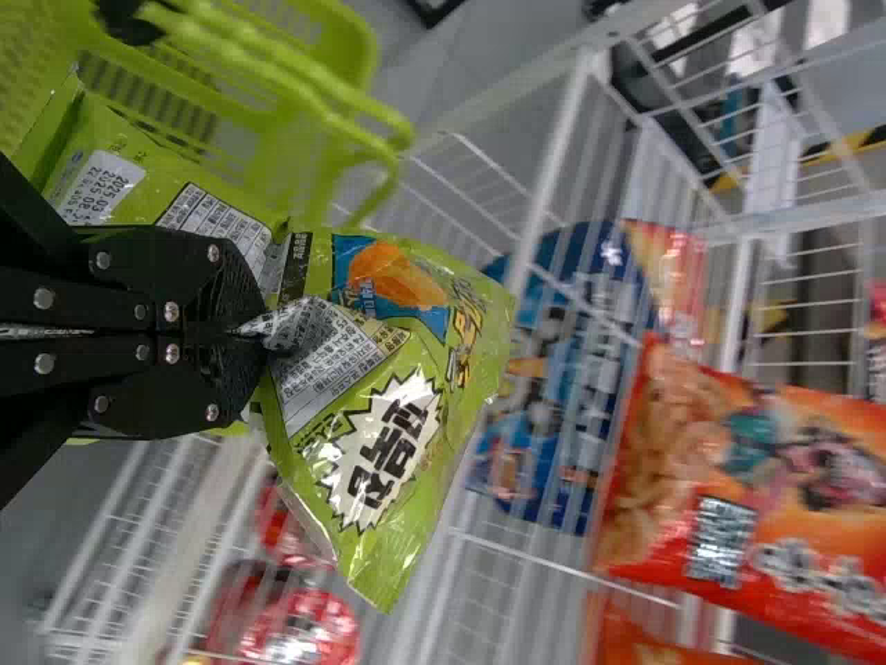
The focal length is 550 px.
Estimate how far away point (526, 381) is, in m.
0.458
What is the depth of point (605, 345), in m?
0.442
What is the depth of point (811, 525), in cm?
32.2
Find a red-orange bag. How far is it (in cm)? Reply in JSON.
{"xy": [745, 488], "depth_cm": 33.7}
